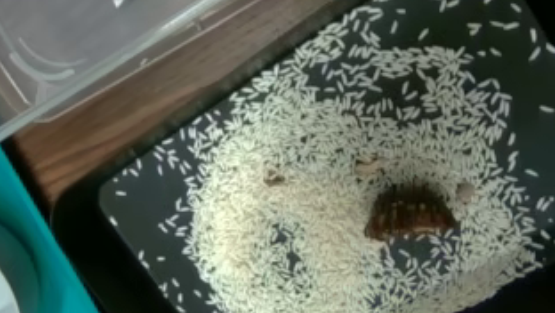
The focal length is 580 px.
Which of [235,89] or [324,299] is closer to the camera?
[235,89]

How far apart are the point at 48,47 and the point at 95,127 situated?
0.051m

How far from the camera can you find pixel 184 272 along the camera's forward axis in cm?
34.1

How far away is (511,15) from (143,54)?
0.599 feet

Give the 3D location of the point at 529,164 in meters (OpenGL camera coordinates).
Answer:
(0.124, -0.004, -0.301)

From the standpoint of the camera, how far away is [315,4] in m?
0.293

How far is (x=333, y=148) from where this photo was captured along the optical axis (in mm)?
310

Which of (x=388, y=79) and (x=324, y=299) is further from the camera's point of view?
(x=324, y=299)

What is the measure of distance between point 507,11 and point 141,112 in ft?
0.627

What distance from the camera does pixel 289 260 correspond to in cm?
33.0

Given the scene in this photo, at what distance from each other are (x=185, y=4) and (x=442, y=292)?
8.15 inches

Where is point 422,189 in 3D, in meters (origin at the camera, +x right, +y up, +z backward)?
(0.074, -0.017, -0.310)

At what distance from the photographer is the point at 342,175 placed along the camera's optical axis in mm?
312

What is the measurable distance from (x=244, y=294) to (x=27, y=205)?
0.140m

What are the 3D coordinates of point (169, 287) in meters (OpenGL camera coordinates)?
(-0.066, -0.080, -0.345)

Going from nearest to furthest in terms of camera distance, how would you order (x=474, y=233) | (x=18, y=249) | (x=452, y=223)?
1. (x=452, y=223)
2. (x=474, y=233)
3. (x=18, y=249)

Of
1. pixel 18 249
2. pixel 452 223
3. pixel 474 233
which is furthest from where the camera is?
pixel 18 249

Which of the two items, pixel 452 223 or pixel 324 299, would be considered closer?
pixel 452 223

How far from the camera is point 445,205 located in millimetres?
310

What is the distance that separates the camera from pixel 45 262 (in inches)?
13.80

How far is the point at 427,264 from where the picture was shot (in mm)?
322

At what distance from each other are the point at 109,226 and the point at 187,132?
0.256ft

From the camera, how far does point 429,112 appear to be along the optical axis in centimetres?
29.9
